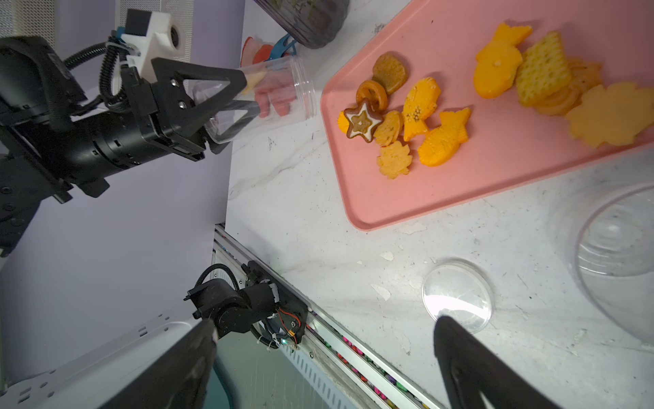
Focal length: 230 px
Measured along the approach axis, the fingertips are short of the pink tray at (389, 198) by 20 cm.
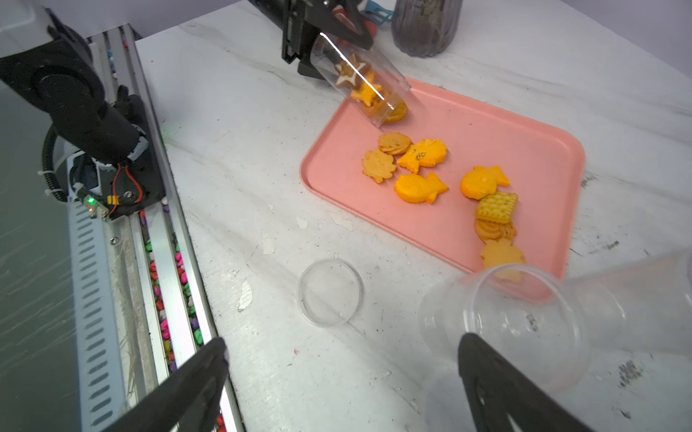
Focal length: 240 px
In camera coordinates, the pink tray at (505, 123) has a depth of 33 cm.
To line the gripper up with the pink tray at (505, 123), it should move 22 cm right and 4 cm up.
